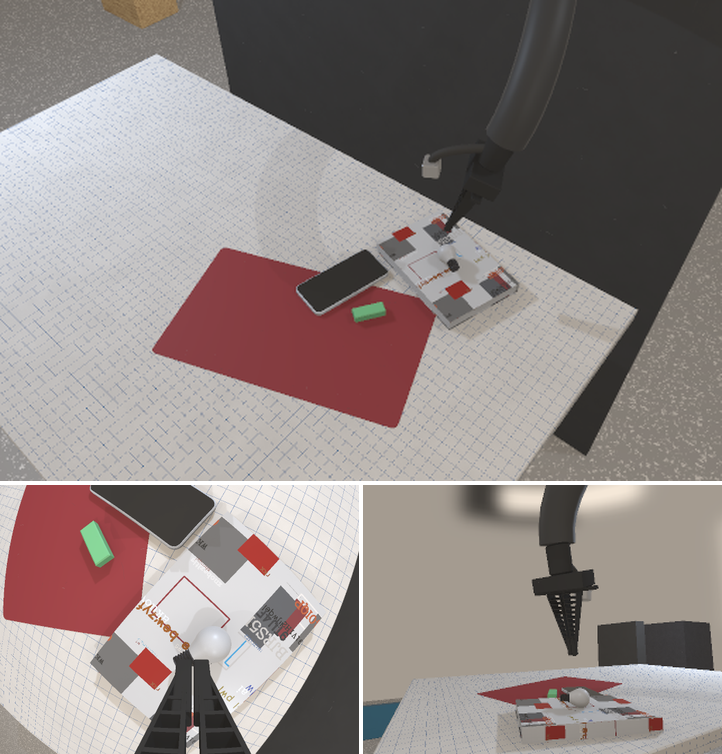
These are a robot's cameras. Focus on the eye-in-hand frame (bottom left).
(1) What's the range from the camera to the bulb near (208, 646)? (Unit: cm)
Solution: 16.7 centimeters.
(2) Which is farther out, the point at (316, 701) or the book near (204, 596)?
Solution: The point at (316, 701).
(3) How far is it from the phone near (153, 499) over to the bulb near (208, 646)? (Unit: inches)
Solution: 6.8 inches.
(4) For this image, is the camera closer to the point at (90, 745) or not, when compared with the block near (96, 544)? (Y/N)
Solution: N.
